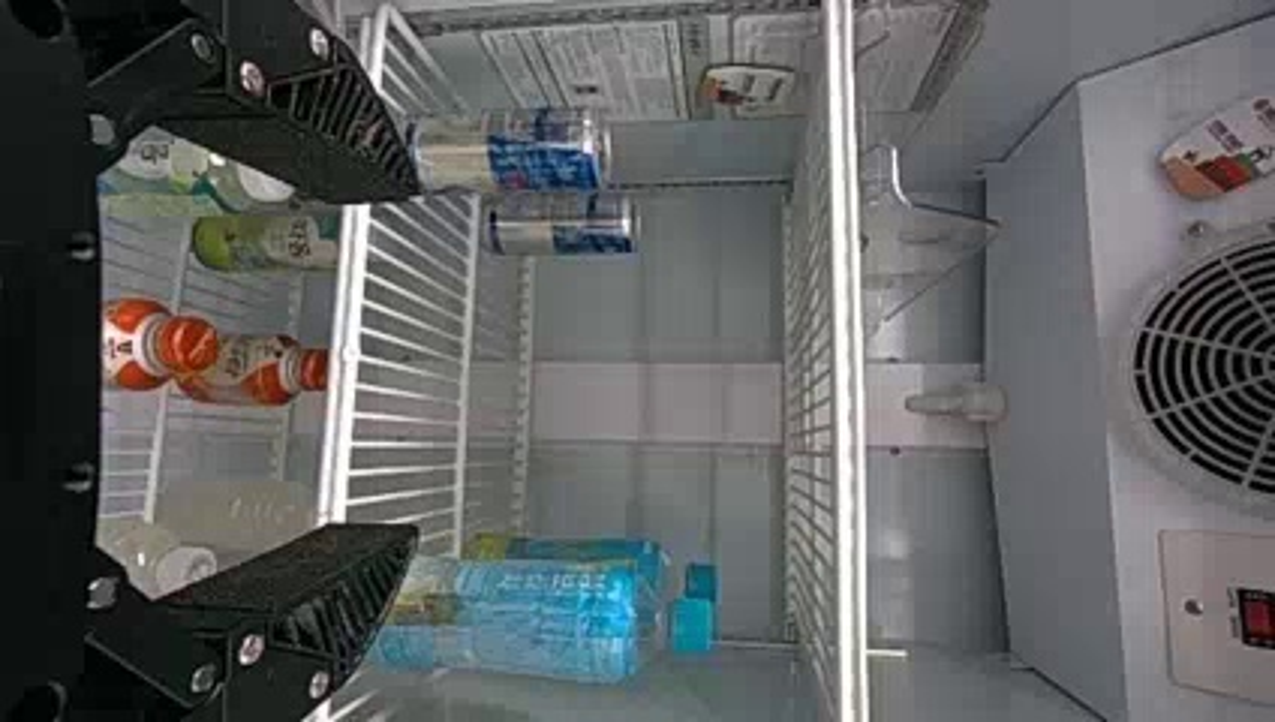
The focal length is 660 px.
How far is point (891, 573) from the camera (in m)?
0.64
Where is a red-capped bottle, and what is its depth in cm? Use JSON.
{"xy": [157, 344], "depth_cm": 43.3}
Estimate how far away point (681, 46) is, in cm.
46.1
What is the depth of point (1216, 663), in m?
0.40
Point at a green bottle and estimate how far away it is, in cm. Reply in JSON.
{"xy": [245, 245], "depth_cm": 59.2}
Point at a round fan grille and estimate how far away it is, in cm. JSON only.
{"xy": [1201, 353], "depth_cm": 40.5}
